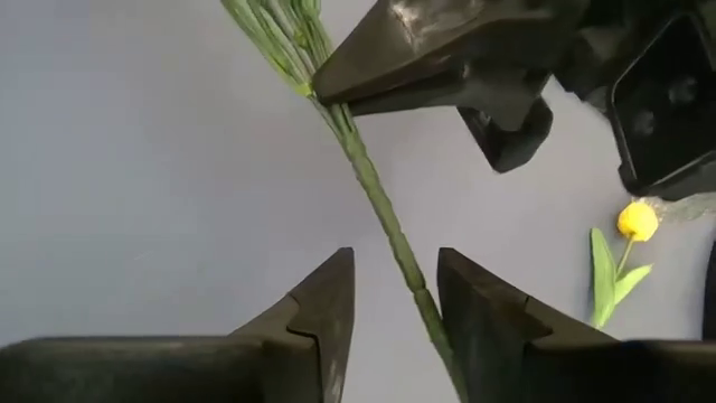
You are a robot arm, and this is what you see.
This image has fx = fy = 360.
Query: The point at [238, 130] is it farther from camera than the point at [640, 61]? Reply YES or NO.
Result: YES
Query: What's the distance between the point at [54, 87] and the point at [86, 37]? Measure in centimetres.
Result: They're about 4.5 centimeters apart.
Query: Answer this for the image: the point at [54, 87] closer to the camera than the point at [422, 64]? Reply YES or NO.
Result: NO
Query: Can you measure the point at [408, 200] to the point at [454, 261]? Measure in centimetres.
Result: Looks like 21.6 centimeters.
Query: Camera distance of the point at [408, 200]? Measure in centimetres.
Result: It's about 30.9 centimeters away.
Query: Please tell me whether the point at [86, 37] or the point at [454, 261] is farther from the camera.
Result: That would be the point at [86, 37].
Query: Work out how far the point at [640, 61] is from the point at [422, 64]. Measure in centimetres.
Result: Approximately 7.8 centimeters.
